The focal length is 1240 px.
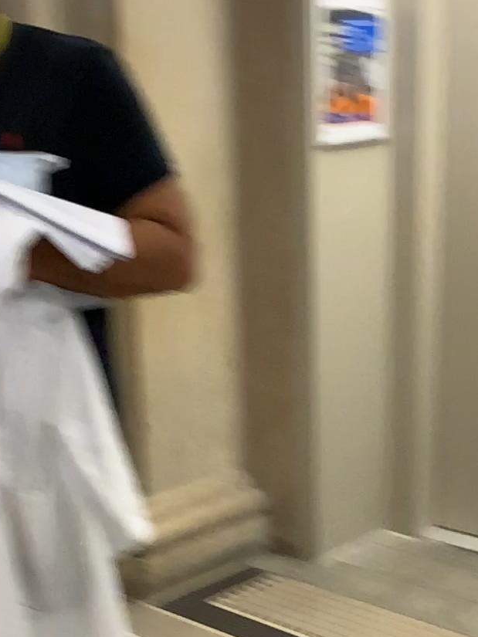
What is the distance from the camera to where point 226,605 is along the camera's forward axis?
144 inches

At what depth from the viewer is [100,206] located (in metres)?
1.80

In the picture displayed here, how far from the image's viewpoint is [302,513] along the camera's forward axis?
13.1 ft

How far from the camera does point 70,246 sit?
1.63 metres

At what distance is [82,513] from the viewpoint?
1733 mm

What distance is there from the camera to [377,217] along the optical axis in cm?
394

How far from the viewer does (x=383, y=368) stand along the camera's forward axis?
403 cm

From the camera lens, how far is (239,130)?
3775 millimetres

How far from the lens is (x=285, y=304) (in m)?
3.86
